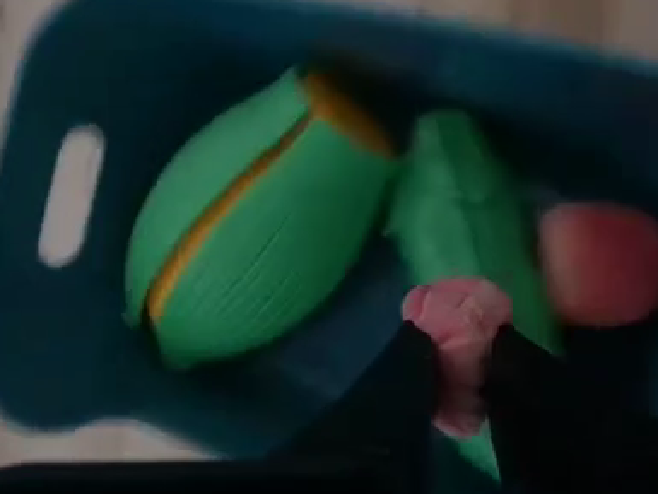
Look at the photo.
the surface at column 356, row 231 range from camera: 132 millimetres
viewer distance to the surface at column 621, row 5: 135 millimetres
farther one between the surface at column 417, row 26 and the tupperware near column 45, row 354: the tupperware near column 45, row 354
